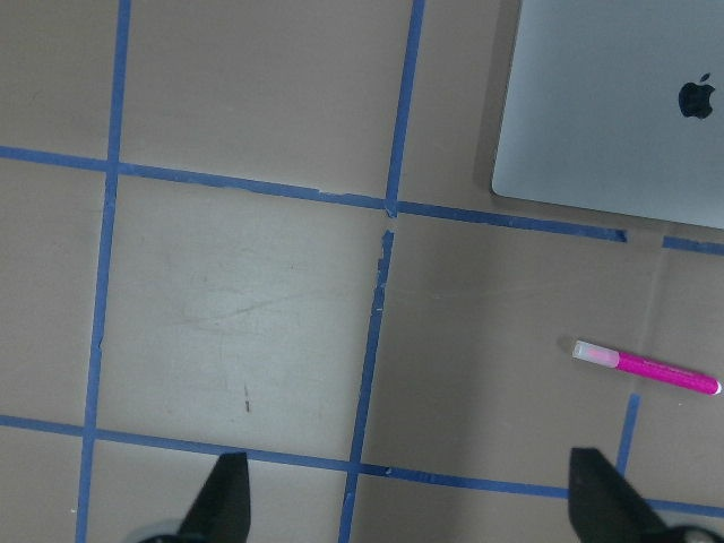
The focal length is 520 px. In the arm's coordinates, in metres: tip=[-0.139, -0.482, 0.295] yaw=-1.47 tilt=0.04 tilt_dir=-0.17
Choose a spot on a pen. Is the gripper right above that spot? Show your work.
Pen: pixel (622, 361)
Spot straight below the gripper: (378, 312)
Error right in the image: about 0.211 m
Error up in the image: about -0.047 m
Image right, in the arm's axes = (cos(yaw), sin(yaw)) = (cos(-1.47), sin(-1.47)) = (0.101, -0.995)
Image up, in the arm's axes = (-sin(yaw), cos(yaw)) = (0.995, 0.101)
Move = error right * image right + error up * image up = 0.211 * (0.101, -0.995) + (-0.047) * (0.995, 0.101) = (-0.025, -0.215) m
Goal = tip + move = (-0.139, -0.482) + (-0.025, -0.215) = (-0.164, -0.697) m
Length of the move = sqrt((-0.025)^2 + (-0.215)^2) = 0.216 m
Lined up (within 0.02 m)? 0.216 >= 0.02, so no
